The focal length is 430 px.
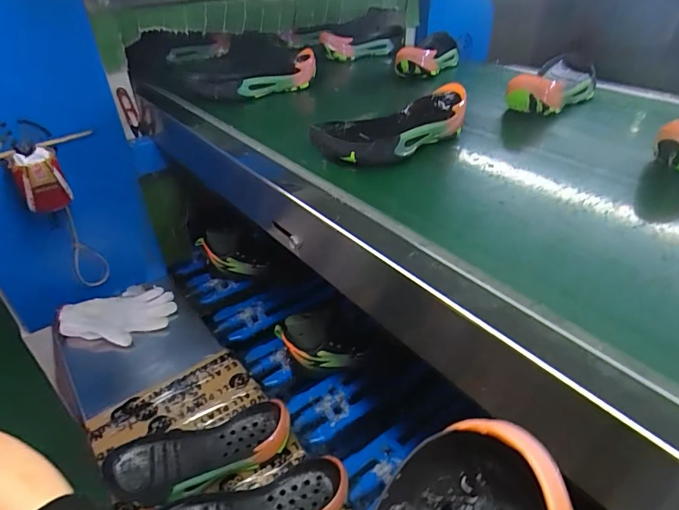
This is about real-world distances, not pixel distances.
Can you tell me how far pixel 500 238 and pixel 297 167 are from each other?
253mm

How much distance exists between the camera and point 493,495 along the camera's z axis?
0.672 ft

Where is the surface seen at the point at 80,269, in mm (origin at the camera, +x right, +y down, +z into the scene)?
(-505, 28, 847)

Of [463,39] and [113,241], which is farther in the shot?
[463,39]

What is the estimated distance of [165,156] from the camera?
81.7cm

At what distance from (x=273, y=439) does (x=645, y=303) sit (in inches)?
18.71

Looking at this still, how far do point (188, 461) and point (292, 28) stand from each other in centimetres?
89.5

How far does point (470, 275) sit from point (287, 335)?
440 mm

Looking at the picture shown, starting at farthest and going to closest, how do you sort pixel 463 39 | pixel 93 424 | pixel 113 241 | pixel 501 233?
pixel 463 39 > pixel 113 241 > pixel 93 424 > pixel 501 233

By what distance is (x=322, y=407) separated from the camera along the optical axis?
71.8cm

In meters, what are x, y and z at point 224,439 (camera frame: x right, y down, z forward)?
(-0.166, 0.265, 0.624)

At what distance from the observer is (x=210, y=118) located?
681mm

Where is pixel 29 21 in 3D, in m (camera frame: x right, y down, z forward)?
(-0.511, -0.385, 0.715)

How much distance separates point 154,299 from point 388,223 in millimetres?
641

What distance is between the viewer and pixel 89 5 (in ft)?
2.32

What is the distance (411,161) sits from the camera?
0.55 m

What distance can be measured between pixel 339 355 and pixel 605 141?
0.51 metres

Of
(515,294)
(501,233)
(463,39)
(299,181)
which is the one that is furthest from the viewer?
(463,39)

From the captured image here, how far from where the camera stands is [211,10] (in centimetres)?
82.6

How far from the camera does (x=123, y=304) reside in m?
0.86

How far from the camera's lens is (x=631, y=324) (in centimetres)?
31.8

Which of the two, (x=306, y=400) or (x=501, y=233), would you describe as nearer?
(x=501, y=233)

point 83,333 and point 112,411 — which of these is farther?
point 83,333
